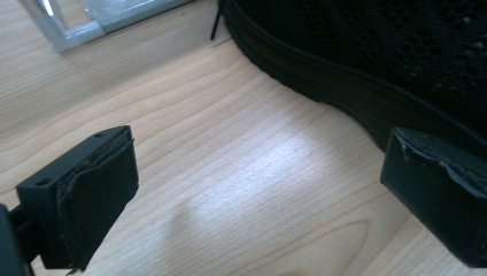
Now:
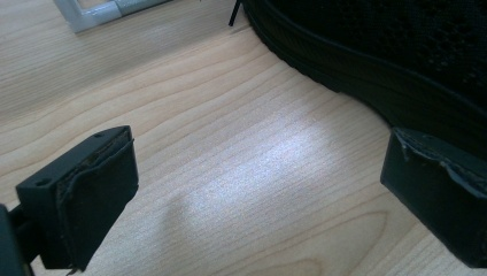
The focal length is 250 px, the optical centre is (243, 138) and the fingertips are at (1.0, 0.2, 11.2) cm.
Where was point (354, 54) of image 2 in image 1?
[329, 66]
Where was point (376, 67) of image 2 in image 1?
[351, 78]
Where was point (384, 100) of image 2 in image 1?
[362, 109]
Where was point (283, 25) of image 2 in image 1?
[261, 39]
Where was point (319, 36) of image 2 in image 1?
[296, 48]
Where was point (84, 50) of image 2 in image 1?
[68, 69]
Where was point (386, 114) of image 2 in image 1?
[365, 122]
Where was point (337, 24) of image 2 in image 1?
[311, 37]
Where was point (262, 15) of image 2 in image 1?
[241, 28]
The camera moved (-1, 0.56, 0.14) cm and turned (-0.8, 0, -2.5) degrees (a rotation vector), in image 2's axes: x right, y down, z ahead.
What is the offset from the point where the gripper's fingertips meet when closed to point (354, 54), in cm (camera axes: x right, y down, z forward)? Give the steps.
Match in image 1: (329, 66)
Lens distortion: small
Without the rotation = (329, 66) rotated by (0.8, 0, 2.5) degrees = (332, 66)
Shift in x = 332 − 354 = -22 px
Pixels from centre = 332 − 243 = 89 px
Depth = (focal length × move right − pixels from centre × move ahead) / shift = (250 × (-1) − 89 × 0.14) / (-22) = (-250 − 12.46) / (-22) = -262.46 / (-22) = 11.9 cm
Right of the camera = (x − centre x) × depth / focal length = (354 − 243) × 11.9 / 250 = 5.3 cm
Down from the camera = (y − centre y) × depth / focal length = (54 − 138) × 11.9 / 250 = -4.0 cm
From the fingertips = (right, down, depth) − fingertips = (5.3, -4.0, 11.9) − (1.0, 0.2, 11.2) = (4.3, -4.2, 0.7) cm
Would closing now pinch that exact spot? no
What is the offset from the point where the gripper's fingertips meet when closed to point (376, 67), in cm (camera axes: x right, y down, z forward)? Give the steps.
Match in image 1: (351, 78)
Lens distortion: small
Without the rotation = (351, 78) rotated by (0.8, 0, 2.5) degrees = (354, 79)
Shift in x = 354 − 376 = -22 px
Pixels from centre = 354 − 243 = 111 px
Depth = (focal length × move right − pixels from centre × move ahead) / shift = (250 × (-1) − 111 × 0.14) / (-22) = (-250 − 15.54) / (-22) = -265.54 / (-22) = 12.1 cm
Right of the camera = (x − centre x) × depth / focal length = (376 − 243) × 12.1 / 250 = 6.4 cm
Down from the camera = (y − centre y) × depth / focal length = (67 − 138) × 12.1 / 250 = -3.4 cm
From the fingertips = (right, down, depth) − fingertips = (6.4, -3.4, 12.1) − (1.0, 0.2, 11.2) = (5.4, -3.6, 0.9) cm
Would closing now pinch that exact spot? no
